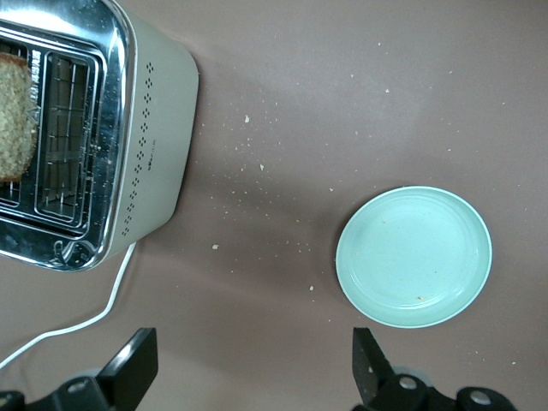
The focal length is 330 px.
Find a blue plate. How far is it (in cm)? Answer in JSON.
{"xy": [415, 250], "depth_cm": 44.8}
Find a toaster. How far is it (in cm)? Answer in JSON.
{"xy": [113, 92], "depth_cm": 26.3}
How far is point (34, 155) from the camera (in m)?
0.28
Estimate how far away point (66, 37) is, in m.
0.26
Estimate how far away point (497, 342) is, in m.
0.47
